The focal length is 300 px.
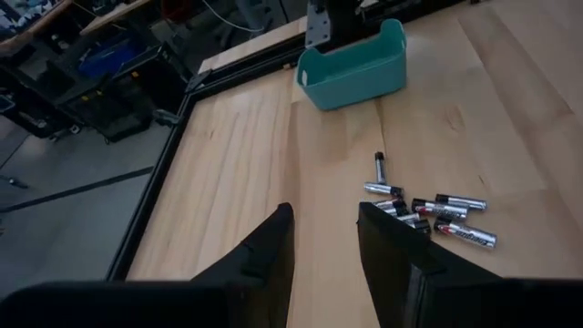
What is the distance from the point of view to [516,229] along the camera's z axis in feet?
0.828

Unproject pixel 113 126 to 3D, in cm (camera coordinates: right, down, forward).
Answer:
(-167.7, -37.7, 272.6)

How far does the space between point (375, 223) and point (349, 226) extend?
245 mm

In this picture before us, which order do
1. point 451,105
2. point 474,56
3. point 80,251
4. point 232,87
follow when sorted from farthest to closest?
point 80,251 > point 232,87 > point 474,56 > point 451,105

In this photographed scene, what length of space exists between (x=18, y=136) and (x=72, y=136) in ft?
4.615

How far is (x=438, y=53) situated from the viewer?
1.381ft

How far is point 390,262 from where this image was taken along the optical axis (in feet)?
0.245

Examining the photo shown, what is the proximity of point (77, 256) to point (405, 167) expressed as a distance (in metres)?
2.338

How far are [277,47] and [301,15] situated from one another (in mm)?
2119

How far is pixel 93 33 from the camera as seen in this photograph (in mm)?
2786

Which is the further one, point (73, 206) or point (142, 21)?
point (142, 21)

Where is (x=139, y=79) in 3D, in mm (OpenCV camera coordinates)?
(-1183, -669, 2256)

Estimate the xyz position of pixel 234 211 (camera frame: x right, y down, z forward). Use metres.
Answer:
(-0.082, 0.063, 0.411)

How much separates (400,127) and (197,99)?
463mm

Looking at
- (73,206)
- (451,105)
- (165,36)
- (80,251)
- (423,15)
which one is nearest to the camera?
(451,105)

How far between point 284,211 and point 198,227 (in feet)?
1.182

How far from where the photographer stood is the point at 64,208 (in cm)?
245.0

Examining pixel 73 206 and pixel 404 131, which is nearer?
pixel 404 131

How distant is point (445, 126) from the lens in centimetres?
34.5

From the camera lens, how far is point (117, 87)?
7.915ft

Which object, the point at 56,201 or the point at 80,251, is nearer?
the point at 80,251

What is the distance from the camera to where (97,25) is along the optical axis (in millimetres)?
2652

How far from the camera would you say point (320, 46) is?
1.773ft
